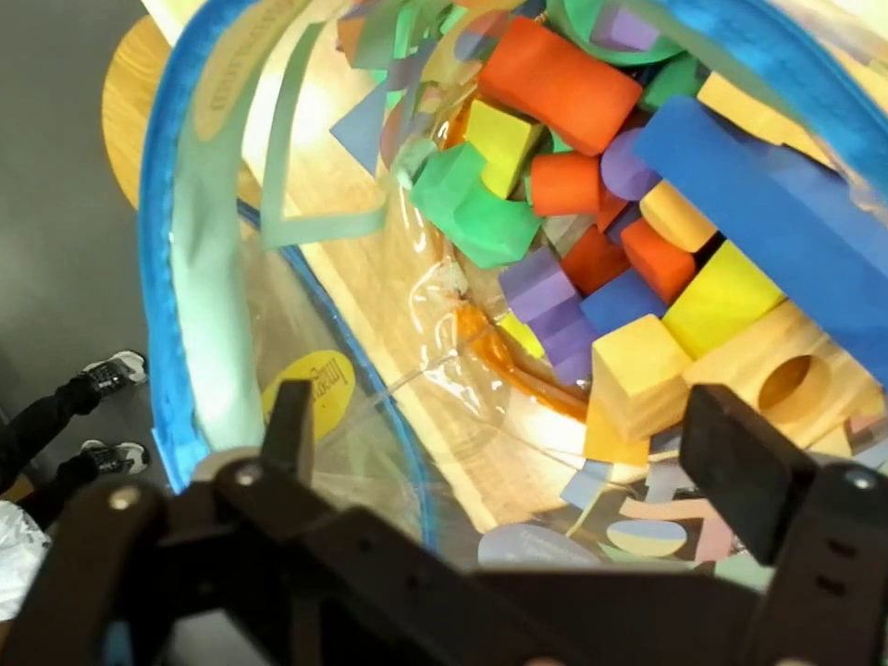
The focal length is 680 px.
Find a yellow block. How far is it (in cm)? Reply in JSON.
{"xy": [721, 295], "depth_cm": 33.7}
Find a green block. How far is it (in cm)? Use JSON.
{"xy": [476, 207], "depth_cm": 43.4}
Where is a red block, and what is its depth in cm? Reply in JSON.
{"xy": [559, 82], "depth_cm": 34.4}
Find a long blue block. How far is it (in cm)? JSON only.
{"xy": [799, 241], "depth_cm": 28.6}
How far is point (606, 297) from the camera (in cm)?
39.2
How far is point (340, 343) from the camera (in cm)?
53.6
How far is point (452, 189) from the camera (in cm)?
41.0
